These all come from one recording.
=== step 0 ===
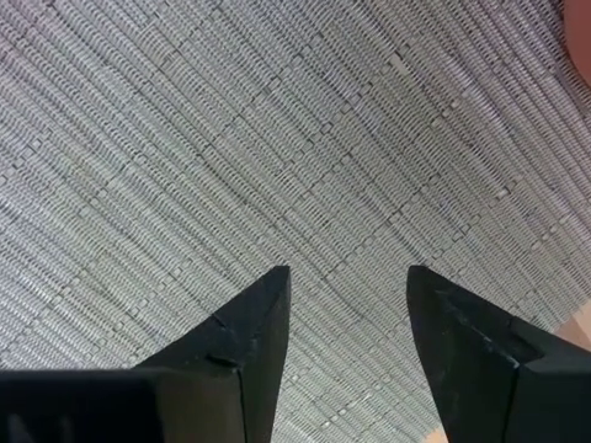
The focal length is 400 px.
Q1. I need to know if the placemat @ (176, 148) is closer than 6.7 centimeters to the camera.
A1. No

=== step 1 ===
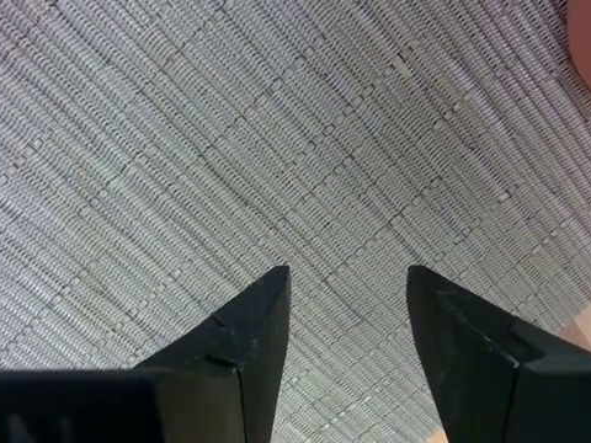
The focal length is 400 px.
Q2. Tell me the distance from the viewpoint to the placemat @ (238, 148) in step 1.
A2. ~12.4 centimeters

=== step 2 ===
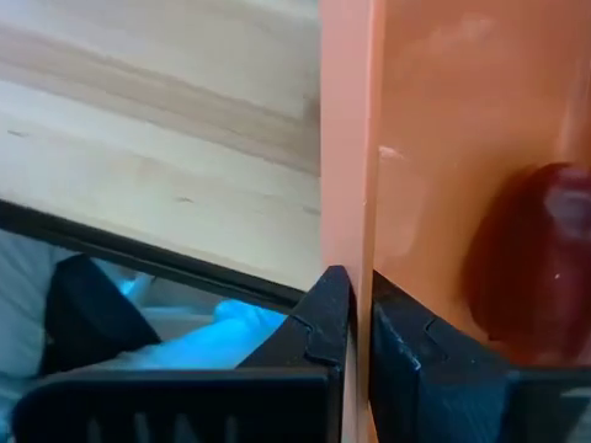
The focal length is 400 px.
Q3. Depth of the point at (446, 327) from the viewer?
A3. ~7.0 centimeters

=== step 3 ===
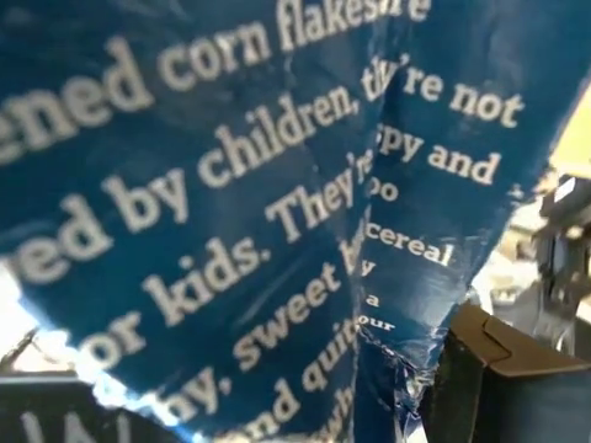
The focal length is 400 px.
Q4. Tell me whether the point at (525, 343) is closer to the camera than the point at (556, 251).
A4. Yes

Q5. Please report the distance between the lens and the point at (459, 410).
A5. ~6.9 centimeters

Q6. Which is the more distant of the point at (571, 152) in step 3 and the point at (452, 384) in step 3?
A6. The point at (571, 152) in step 3

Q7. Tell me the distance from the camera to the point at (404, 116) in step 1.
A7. ~12.1 centimeters

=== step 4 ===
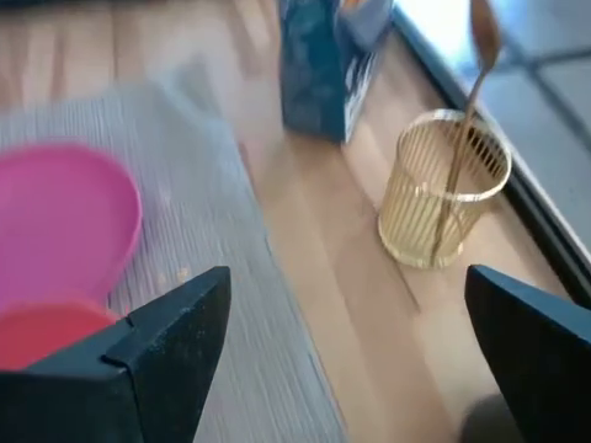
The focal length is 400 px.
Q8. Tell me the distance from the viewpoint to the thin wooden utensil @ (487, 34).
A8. ~25.4 centimeters

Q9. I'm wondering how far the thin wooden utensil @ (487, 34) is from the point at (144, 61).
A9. ~39.1 centimeters

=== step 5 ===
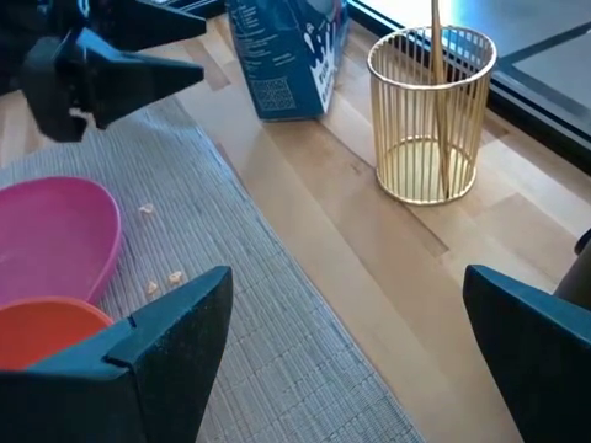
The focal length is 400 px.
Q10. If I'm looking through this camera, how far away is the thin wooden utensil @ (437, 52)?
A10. ~26.8 centimeters

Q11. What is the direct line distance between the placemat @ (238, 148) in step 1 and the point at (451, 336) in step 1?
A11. ~8.0 centimeters

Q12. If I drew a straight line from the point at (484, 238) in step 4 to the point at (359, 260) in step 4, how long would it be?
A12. ~11.7 centimeters

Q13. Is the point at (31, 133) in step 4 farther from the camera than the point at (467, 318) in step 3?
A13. Yes

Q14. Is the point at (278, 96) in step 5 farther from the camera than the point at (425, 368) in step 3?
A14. Yes

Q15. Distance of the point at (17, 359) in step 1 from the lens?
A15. ~13.9 centimeters

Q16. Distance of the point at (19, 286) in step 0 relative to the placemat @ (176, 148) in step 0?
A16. ~6.8 centimeters

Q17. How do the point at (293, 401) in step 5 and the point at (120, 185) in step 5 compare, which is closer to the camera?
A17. The point at (293, 401) in step 5

